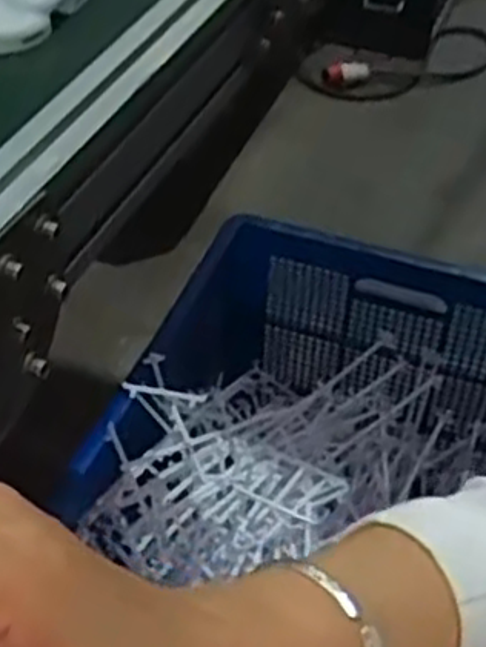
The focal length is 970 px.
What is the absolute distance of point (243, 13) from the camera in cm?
82.6

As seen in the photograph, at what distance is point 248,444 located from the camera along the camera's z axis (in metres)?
1.295

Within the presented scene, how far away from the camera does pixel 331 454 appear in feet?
4.464

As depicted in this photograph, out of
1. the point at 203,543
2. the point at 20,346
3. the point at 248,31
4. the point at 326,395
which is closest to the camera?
the point at 20,346

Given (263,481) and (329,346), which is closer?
(263,481)

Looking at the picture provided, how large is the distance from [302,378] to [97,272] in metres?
0.868

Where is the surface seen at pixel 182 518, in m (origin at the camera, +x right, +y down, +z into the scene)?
(-0.075, 0.242, 1.192)

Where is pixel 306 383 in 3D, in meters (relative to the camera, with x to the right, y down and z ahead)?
(0.119, 0.114, 1.852)

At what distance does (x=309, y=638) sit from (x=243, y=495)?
97.4cm

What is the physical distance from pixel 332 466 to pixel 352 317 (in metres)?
0.435

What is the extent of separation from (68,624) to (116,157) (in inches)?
34.25

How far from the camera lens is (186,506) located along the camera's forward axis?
3.963 ft

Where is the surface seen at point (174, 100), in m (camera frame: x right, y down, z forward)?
(-0.067, -0.216, 0.960)

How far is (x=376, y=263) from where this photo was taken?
5.368ft

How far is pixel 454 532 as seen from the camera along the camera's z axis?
33.0 cm

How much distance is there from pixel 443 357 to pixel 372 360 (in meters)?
0.180

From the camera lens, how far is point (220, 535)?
1.179 metres

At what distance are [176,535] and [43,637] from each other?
39.93 inches

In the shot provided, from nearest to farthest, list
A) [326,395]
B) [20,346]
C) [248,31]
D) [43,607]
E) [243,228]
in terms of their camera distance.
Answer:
[43,607], [20,346], [248,31], [326,395], [243,228]

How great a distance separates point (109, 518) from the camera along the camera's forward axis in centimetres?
114.3

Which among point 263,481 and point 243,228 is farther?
point 243,228

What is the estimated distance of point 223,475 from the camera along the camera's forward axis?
124.9 centimetres

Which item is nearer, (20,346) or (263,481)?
(20,346)
